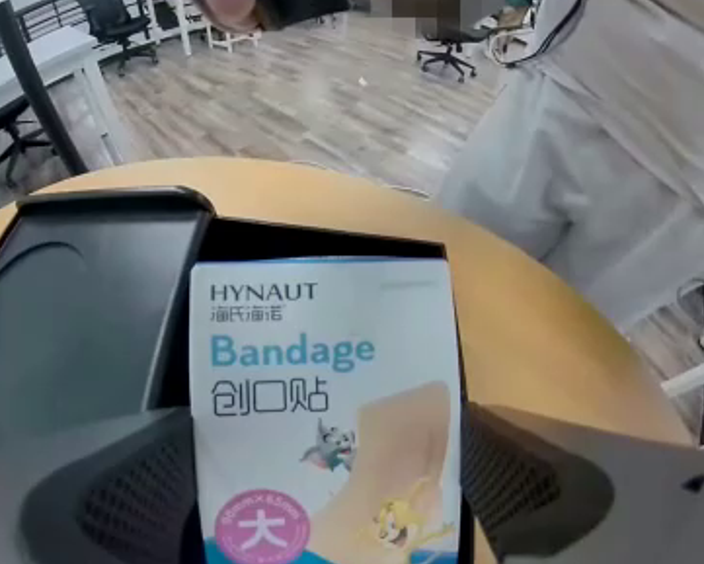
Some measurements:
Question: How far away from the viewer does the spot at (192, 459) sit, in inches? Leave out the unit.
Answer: 2.7

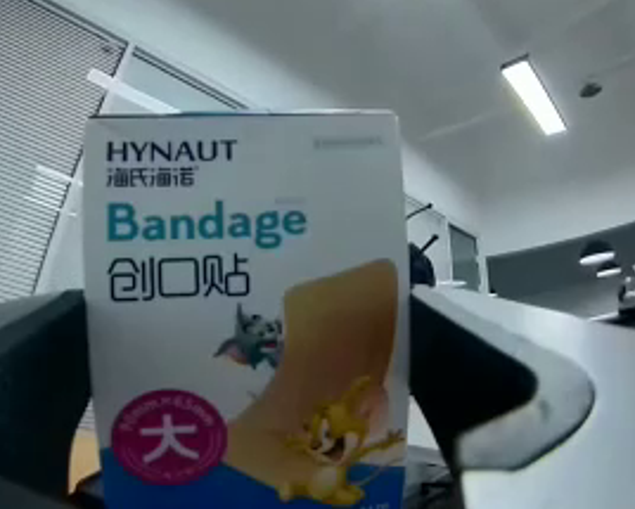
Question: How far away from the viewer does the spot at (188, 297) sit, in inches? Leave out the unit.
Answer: 4.0

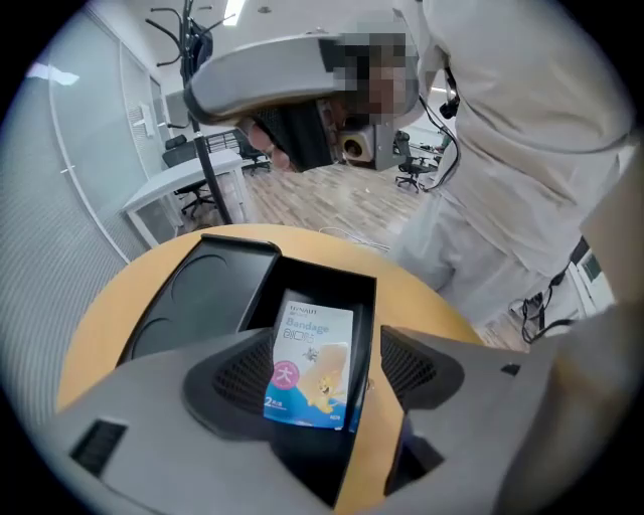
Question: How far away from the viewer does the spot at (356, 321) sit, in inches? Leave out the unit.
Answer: 7.6

